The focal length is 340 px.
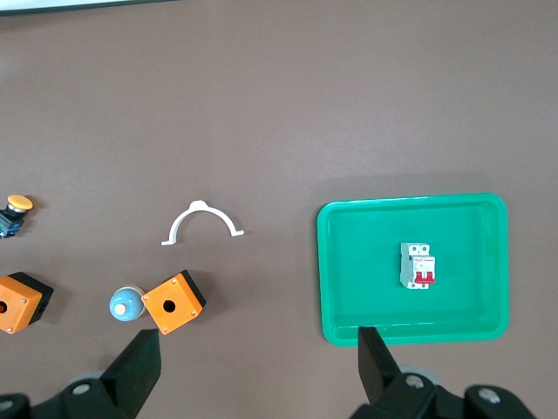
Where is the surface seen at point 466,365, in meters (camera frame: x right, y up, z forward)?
(0.348, -0.289, 0.627)

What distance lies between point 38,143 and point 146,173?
8.45 inches

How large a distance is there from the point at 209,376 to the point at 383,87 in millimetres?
629

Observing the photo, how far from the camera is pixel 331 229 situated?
61.9 cm

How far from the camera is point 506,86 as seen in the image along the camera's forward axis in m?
0.592

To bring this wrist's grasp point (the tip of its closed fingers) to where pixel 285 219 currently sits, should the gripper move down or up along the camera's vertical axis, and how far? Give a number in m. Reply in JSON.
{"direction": "up", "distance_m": 0.044}

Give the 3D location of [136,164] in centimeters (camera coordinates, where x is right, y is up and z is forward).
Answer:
(-26.9, 8.6, 62.5)

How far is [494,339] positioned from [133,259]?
672mm

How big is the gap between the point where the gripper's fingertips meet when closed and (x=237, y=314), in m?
0.497

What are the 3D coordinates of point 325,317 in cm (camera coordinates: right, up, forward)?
(8.0, -19.1, 60.6)

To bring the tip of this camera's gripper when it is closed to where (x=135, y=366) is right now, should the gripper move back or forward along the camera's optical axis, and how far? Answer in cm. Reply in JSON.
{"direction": "back", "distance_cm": 3.9}

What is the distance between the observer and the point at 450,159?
604mm

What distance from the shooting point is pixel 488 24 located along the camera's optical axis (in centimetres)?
58.7

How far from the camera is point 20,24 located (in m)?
0.616

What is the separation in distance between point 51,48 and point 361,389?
86.1 centimetres

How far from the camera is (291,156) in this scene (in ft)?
2.015

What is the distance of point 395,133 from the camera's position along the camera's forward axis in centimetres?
60.5

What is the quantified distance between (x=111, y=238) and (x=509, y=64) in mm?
791

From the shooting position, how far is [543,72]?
1.931 feet

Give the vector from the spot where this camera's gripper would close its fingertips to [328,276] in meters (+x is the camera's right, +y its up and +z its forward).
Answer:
(0.095, -0.057, 0.439)

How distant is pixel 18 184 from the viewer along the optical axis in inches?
25.02

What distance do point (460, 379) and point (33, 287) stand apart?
815 mm
